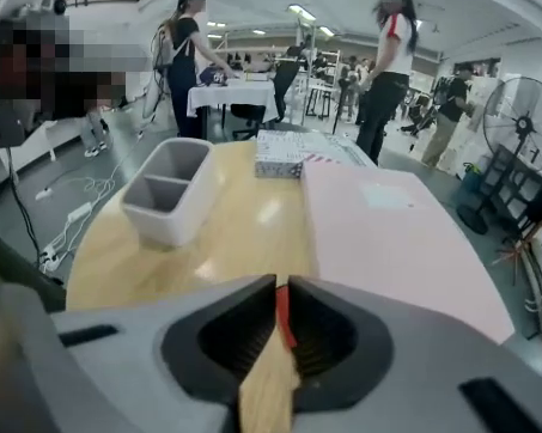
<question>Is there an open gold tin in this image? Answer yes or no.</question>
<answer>no</answer>
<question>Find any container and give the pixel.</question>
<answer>(166,199)</answer>
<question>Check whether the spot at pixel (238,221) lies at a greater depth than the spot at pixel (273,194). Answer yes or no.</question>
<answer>no</answer>
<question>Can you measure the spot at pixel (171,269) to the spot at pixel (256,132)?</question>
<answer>207.2 cm</answer>
